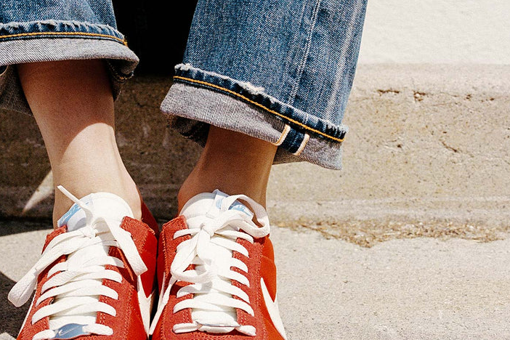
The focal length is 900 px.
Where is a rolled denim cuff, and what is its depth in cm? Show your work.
Location: (250, 118)
Opposite edges: (171, 89), (340, 150)
Size in the image = √((340 − 171)² + (150 − 89)²) = 180 px
True size ≈ 13.9 cm
Distance = focal length × true size / size in the image = 900 × 13.9 / 180 = 69.5 cm
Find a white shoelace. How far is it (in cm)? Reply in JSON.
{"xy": [78, 276], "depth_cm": 67.6}
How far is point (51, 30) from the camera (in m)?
0.691
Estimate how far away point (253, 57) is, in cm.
69.3
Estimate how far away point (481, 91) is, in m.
1.062
